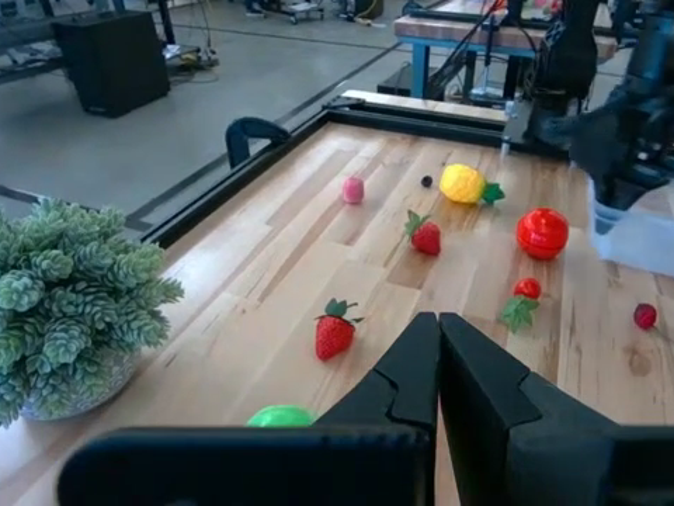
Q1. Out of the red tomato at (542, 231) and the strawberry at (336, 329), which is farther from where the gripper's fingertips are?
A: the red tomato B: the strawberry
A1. A: the red tomato

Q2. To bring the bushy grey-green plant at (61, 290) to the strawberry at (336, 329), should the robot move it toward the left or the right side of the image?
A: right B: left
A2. A: right

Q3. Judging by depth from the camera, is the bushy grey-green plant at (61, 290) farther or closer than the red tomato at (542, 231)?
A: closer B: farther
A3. A: closer

